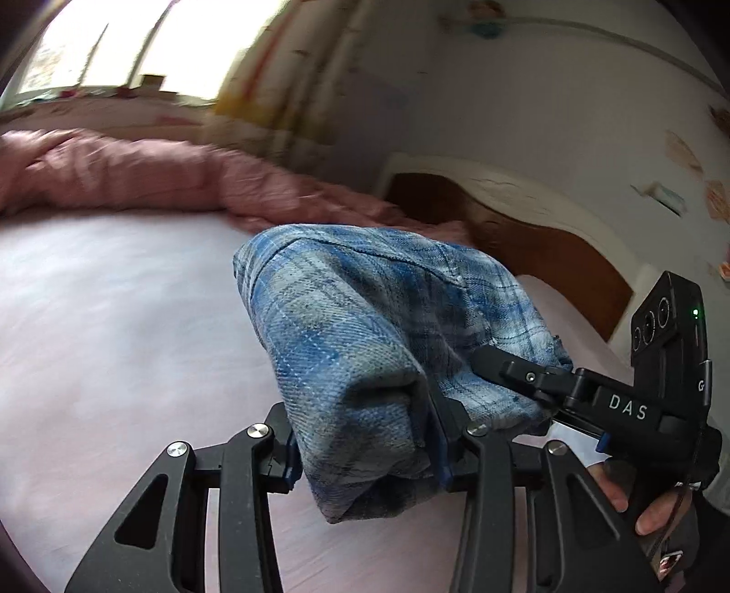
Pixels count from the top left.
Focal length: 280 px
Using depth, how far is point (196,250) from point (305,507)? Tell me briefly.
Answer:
A straight line from point (196,250) to point (305,507) would be 520 mm long.
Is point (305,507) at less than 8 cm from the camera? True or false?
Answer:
False.
